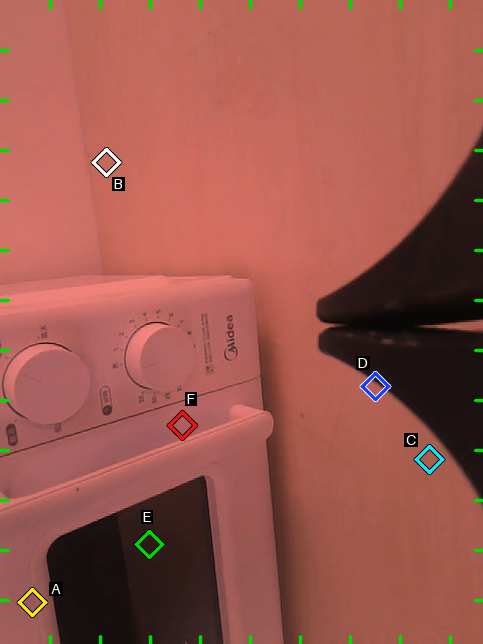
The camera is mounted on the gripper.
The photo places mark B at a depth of 60 cm.
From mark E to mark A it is 8 cm.
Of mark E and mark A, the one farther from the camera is mark E.
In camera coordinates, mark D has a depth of 33 cm.
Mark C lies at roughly 31 cm from the camera.
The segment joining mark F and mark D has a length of 14 cm.
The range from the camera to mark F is 36 cm.
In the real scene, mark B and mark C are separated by 48 cm, point to point.
